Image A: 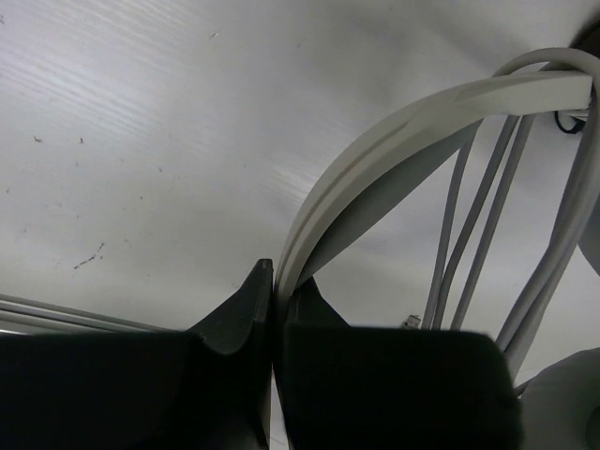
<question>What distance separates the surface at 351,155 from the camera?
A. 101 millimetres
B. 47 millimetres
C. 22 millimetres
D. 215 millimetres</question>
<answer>A.</answer>
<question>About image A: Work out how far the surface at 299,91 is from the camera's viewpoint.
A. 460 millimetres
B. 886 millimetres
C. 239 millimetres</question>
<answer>C.</answer>
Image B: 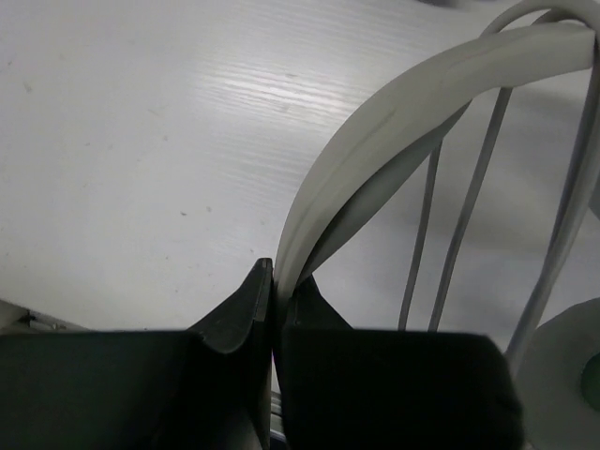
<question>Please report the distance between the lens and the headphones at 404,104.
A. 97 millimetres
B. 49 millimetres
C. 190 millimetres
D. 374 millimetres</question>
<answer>A.</answer>
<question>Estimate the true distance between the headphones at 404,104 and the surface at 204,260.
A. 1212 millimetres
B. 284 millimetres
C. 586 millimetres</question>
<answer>B.</answer>
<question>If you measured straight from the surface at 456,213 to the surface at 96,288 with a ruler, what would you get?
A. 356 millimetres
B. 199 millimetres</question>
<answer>A.</answer>
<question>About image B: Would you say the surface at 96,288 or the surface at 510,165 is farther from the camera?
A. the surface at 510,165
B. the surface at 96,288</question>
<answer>B.</answer>
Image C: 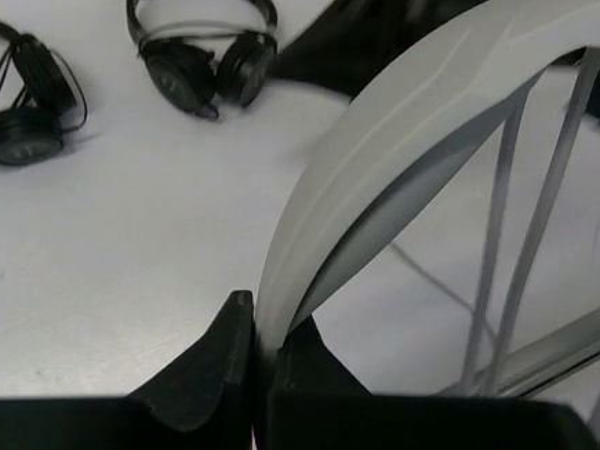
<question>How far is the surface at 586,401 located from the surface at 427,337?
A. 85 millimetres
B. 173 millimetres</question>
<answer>B.</answer>
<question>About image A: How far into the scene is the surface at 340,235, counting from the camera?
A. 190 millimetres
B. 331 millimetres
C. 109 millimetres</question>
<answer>C.</answer>
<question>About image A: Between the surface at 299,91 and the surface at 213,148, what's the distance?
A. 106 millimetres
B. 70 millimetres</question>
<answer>B.</answer>
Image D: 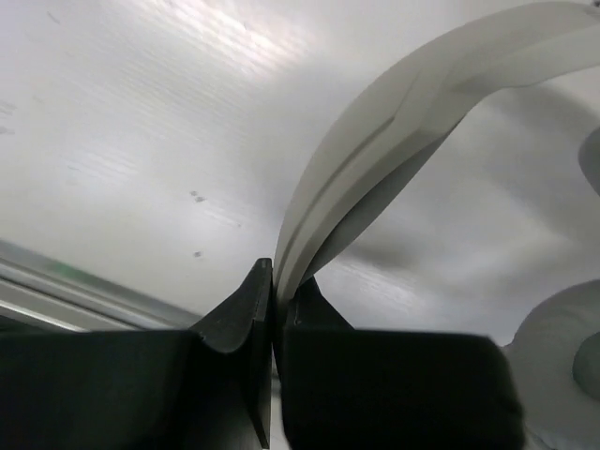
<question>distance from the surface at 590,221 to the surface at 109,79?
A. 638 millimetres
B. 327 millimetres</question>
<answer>B.</answer>
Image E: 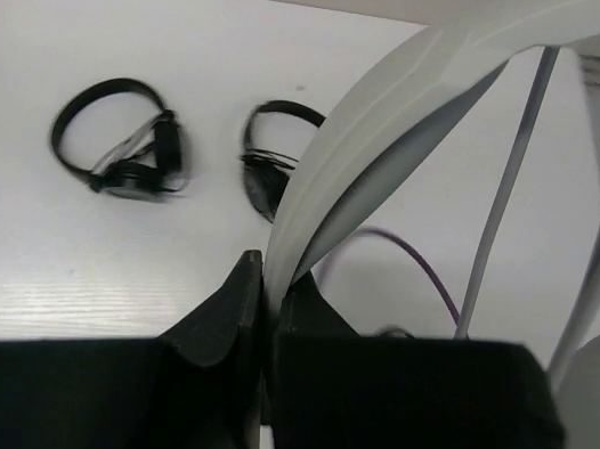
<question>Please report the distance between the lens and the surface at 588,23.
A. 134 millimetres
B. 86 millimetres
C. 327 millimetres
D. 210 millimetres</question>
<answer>B.</answer>
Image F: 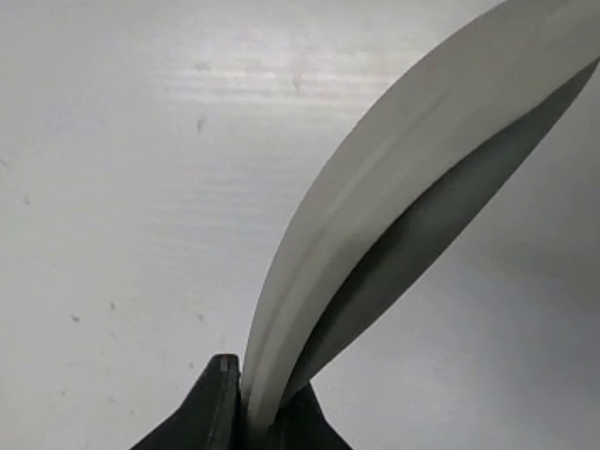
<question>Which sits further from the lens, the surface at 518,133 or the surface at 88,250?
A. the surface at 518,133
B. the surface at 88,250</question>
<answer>B.</answer>
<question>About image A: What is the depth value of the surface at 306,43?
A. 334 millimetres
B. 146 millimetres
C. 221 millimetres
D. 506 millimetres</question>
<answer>C.</answer>
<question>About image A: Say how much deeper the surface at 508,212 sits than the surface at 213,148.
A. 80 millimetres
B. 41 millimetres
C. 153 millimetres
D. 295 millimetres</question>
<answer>A.</answer>
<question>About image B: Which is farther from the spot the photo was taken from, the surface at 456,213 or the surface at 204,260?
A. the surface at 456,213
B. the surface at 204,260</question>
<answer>B.</answer>
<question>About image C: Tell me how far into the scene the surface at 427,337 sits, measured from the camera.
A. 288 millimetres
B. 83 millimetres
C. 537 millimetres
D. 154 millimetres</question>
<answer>C.</answer>
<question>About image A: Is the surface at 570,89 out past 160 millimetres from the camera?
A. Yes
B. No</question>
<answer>B.</answer>
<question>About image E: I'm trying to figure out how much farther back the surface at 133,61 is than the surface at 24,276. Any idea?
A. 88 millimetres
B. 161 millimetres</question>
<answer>A.</answer>
